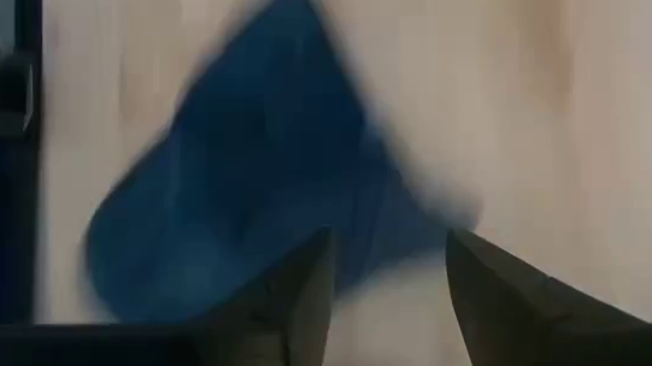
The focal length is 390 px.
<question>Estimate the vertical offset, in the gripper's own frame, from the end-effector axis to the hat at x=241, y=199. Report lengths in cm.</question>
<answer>4.0 down</answer>
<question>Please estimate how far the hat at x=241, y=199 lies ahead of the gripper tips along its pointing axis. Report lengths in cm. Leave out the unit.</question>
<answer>12.1</answer>
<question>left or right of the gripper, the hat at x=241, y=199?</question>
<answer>left</answer>
